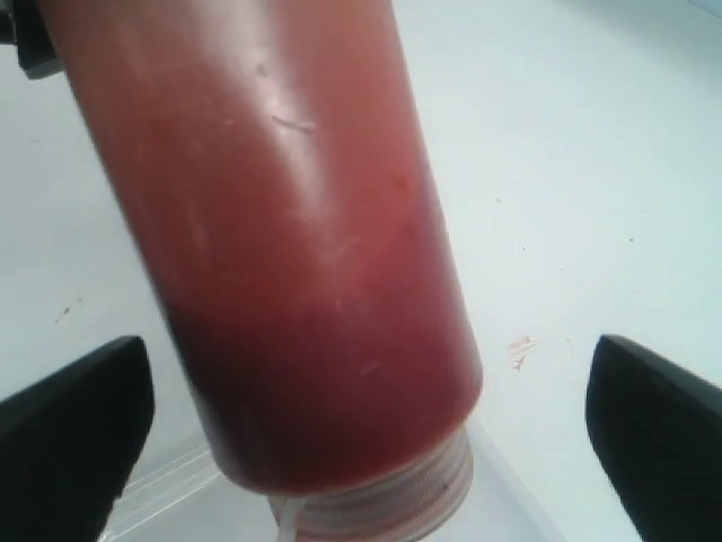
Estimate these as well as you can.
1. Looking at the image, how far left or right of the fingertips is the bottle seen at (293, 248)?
1.2 cm to the left
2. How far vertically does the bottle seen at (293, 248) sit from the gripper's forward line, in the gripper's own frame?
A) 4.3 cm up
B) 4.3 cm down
A) 4.3 cm up
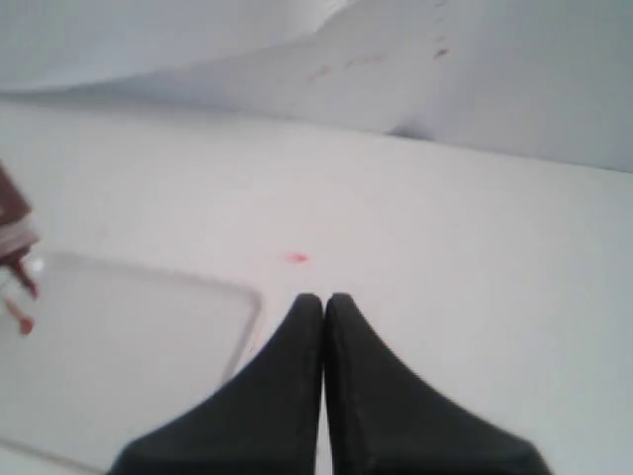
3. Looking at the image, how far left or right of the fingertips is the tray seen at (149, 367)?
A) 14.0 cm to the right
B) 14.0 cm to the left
B) 14.0 cm to the left
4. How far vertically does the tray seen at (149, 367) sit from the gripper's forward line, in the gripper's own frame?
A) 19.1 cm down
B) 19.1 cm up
A) 19.1 cm down
